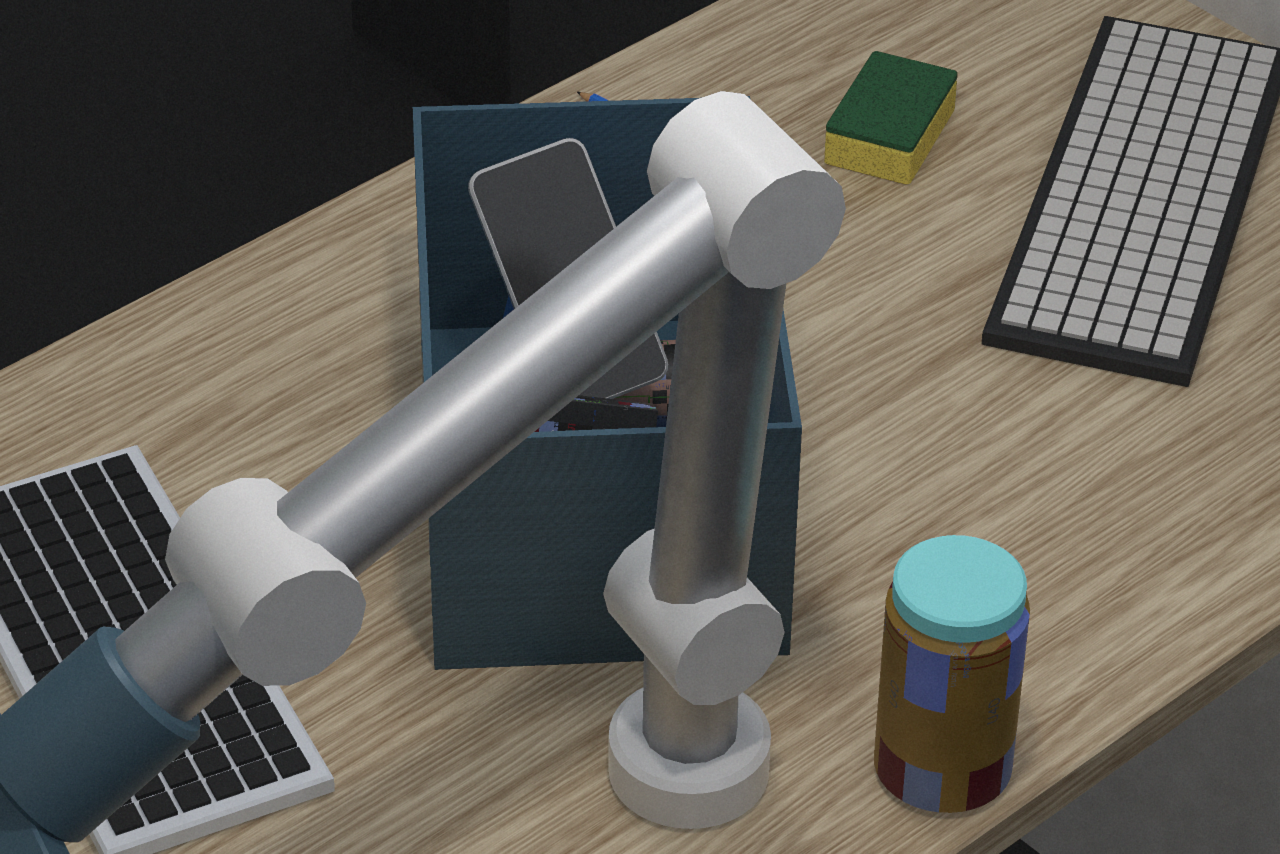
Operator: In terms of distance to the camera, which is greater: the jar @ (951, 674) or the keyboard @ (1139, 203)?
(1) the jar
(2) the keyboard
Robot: (2)
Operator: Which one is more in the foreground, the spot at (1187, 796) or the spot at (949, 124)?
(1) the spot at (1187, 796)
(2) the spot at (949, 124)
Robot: (2)
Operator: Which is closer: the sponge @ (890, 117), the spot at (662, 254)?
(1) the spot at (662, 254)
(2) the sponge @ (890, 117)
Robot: (1)
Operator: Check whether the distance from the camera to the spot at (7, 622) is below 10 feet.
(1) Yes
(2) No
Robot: (1)
